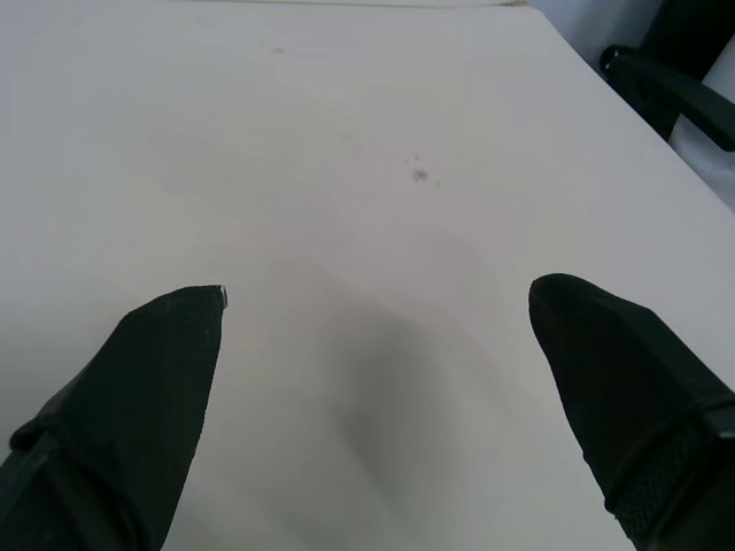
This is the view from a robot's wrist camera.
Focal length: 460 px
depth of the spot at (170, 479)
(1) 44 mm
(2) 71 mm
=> (2) 71 mm
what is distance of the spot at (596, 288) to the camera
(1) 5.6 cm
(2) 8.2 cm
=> (2) 8.2 cm
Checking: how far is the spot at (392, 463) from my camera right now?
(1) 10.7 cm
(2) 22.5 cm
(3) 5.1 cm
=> (1) 10.7 cm
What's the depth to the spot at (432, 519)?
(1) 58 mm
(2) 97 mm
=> (2) 97 mm
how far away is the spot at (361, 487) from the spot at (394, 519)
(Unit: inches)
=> 0.4 in
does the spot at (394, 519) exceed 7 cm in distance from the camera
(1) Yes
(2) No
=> (1) Yes
